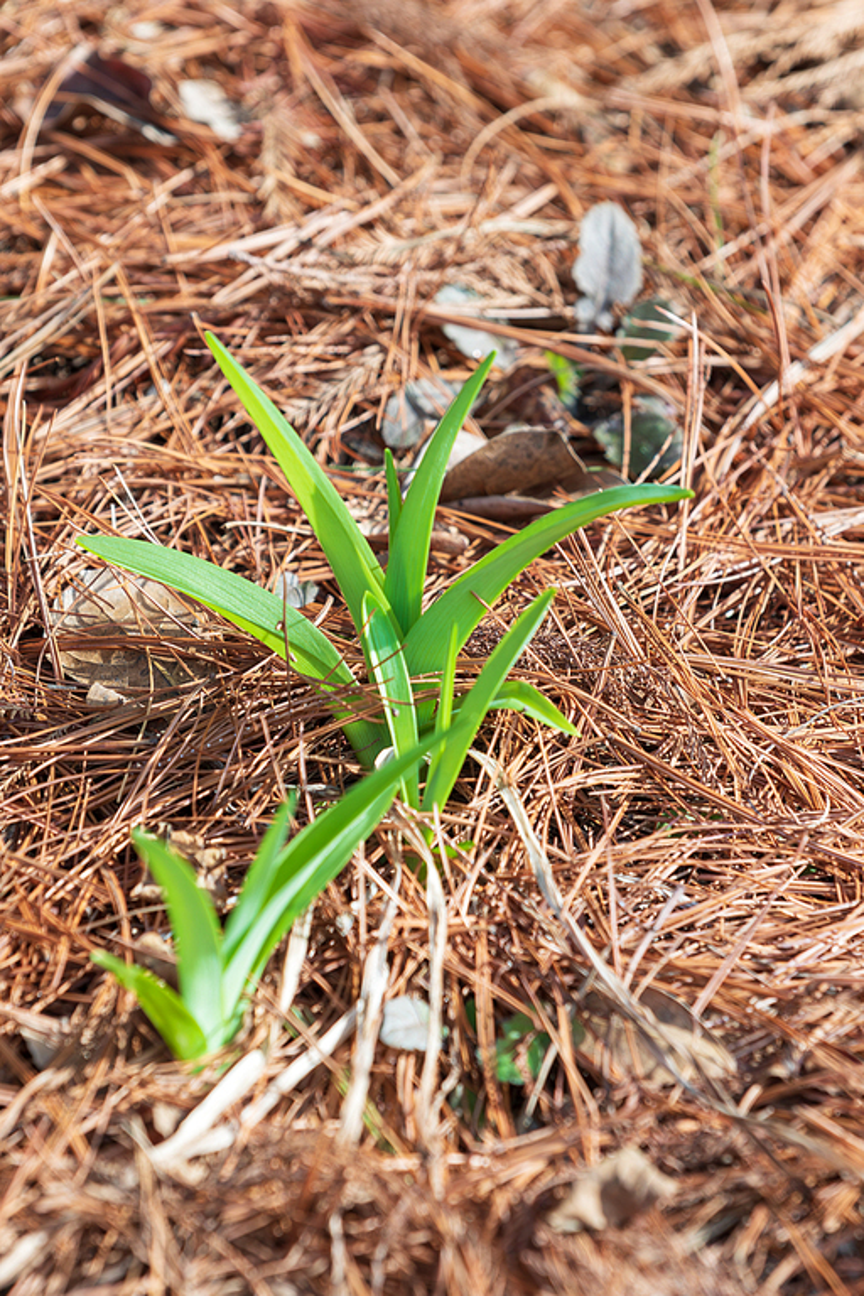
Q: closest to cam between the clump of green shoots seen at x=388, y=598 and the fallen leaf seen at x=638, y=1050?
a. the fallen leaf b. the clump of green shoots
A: a.
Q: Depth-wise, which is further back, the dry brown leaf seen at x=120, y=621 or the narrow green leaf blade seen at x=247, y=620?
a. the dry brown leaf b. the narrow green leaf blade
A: a.
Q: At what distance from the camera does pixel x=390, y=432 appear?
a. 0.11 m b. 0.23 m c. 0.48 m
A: c.
